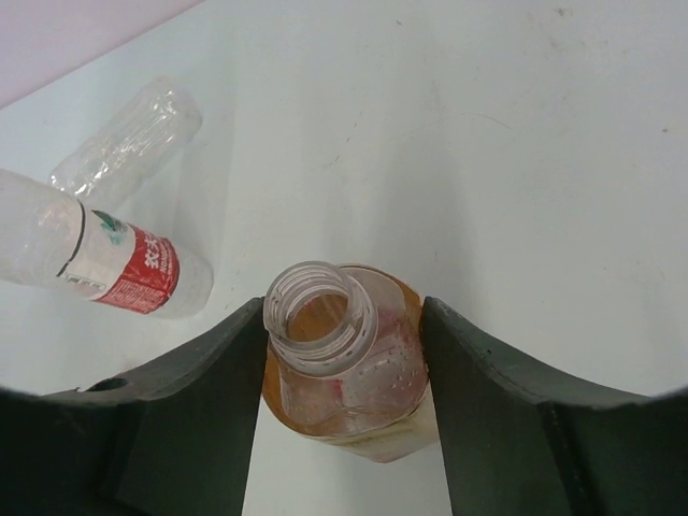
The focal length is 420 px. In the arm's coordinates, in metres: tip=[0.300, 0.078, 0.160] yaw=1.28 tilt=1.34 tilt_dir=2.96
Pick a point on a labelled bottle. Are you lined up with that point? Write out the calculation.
Labelled bottle: at (58, 244)
Where the gripper would land if lowered straight down: (345, 308)
Error right in the picture ~ -0.187 m
Error up in the picture ~ 0.064 m
Picture right, in the arm's axes = (cos(yaw), sin(yaw)) = (cos(1.28), sin(1.28)) = (0.287, 0.958)
Picture up, in the arm's axes = (-sin(yaw), cos(yaw)) = (-0.958, 0.287)
Move = error right * picture right + error up * picture up = -0.187 * (0.287, 0.958) + 0.064 * (-0.958, 0.287) = (-0.115, -0.161) m
New position = tip + move = (0.300, 0.078) + (-0.115, -0.161) = (0.185, -0.083) m
Distance to move = sqrt((-0.115)**2 + (-0.161)**2) = 0.198 m
Lined up (within 0.02 m)? 0.198 >= 0.02, so no
